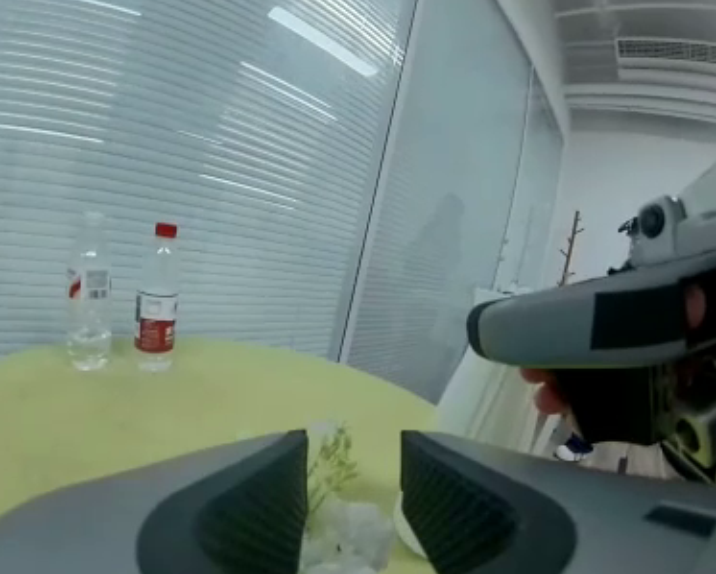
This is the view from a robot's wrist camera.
does the surface at (x=325, y=237) sit further than 30 centimetres away from the lens
Answer in JSON.
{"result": true}
Along the viewing direction, how far away is the surface at (x=507, y=83)? Measure in centimeters. Answer in JSON.
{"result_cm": 126.8}
Please tell me the depth of the surface at (x=119, y=175) as seen from the camera. Measure in centimeters. Answer in JSON.
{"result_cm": 42.9}
The surface at (x=379, y=448) to the surface at (x=507, y=83), how far? Measure in centimeters. Answer in JSON.
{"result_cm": 177.4}
How far back from the lens is the surface at (x=379, y=448)? Measure in centimeters. Answer in JSON.
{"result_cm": 36.3}
